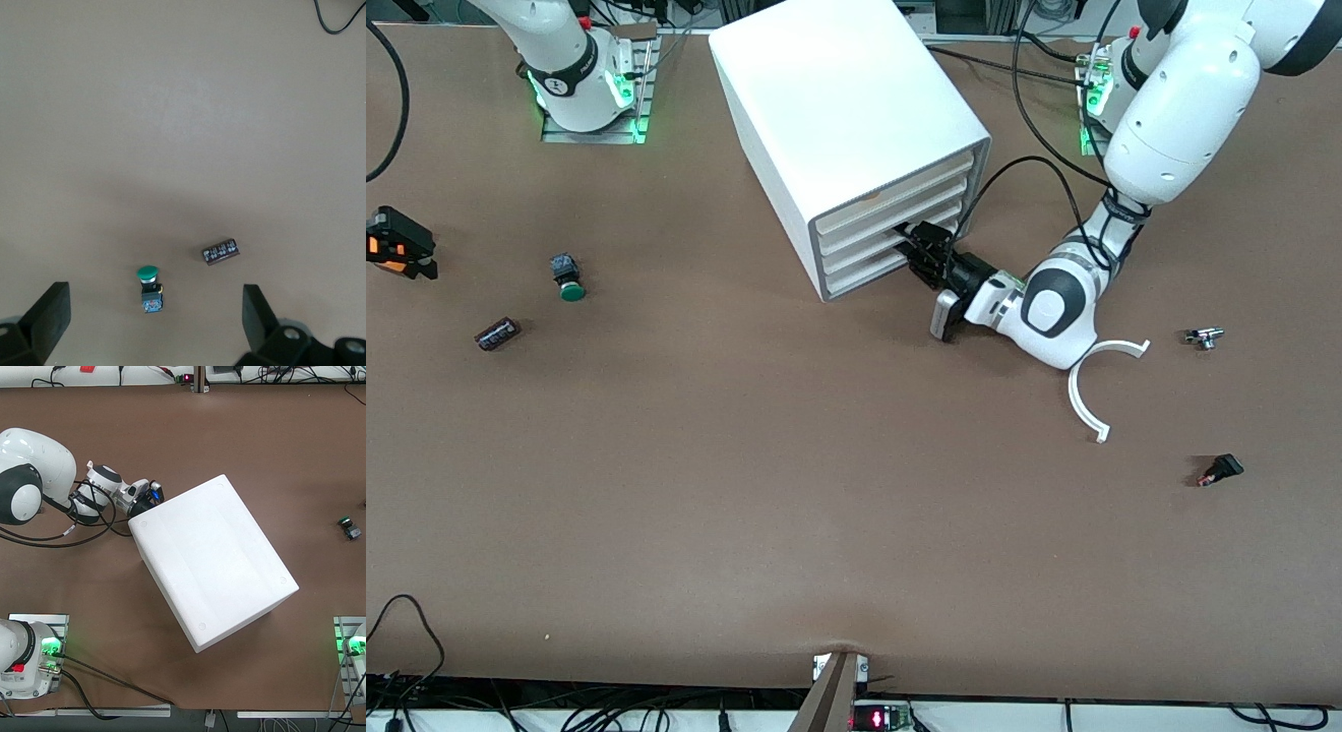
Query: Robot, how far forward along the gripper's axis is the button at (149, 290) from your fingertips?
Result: 0.353 m
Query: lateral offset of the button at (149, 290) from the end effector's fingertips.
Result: 0.040 m left
